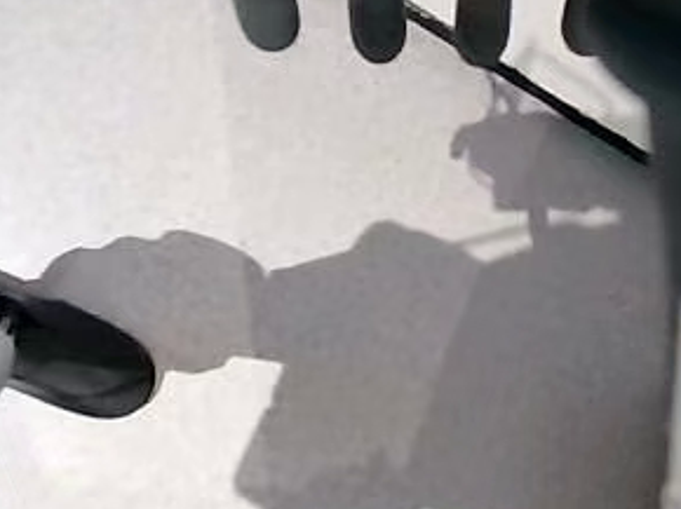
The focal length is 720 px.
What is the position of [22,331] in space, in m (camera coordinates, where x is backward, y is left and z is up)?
(-0.521, 0.215, -0.054)

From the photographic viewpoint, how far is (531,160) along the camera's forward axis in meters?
0.670

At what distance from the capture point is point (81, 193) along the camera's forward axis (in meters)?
0.583

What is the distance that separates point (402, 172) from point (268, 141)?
119 mm

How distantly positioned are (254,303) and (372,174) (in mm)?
153

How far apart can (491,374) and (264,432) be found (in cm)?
21.0

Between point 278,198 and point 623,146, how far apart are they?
0.326 m

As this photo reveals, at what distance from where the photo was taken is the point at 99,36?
0.601 metres

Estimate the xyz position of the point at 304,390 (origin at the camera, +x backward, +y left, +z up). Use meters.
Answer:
(-0.603, 0.030, -0.114)

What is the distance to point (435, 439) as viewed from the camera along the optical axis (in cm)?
62.3

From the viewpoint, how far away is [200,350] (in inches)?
23.22

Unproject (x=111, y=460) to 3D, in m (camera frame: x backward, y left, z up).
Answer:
(-0.566, 0.172, -0.158)

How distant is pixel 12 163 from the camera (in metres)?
0.574

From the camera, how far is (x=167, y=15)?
0.614 m

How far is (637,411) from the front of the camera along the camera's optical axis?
668 millimetres

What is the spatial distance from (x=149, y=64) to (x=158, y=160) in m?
0.077

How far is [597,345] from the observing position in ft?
2.183

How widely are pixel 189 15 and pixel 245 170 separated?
5.19 inches
